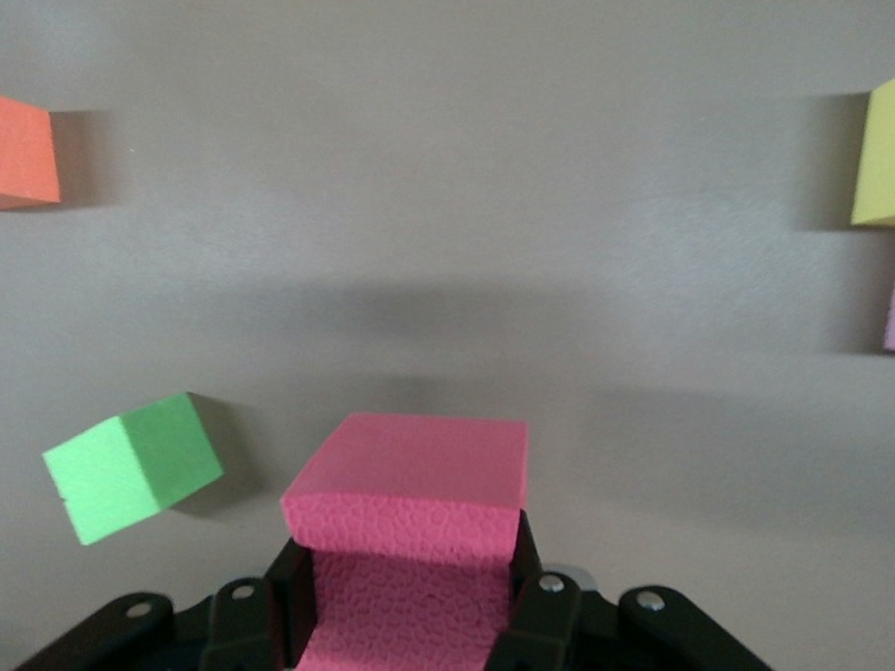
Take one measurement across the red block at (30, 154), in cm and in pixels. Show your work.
Actual size ≈ 6.4 cm
Opposite edges: (30, 105), (30, 206)
Apparent size = 206 - 105 = 101 px
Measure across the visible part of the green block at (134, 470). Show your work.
Actual size ≈ 5.8 cm
Opposite edges: (110, 418), (154, 511)
Apparent size = √((154 - 110)² + (511 - 418)²) = 103 px
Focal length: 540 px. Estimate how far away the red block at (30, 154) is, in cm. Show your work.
Distance = focal length · actual size / apparent size = 540 · 6.4 / 101 = 34.2 cm
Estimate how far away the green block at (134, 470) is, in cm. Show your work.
Distance = focal length · actual size / apparent size = 540 · 5.8 / 103 = 30.4 cm
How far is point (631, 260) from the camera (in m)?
0.288
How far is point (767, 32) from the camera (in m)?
0.262
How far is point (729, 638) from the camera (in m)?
0.095
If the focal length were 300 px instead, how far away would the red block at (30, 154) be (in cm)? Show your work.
Distance = focal length · actual size / apparent size = 300 · 6.4 / 101 = 19.0 cm
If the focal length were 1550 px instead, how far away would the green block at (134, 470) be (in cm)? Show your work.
Distance = focal length · actual size / apparent size = 1550 · 5.8 / 103 = 87.3 cm
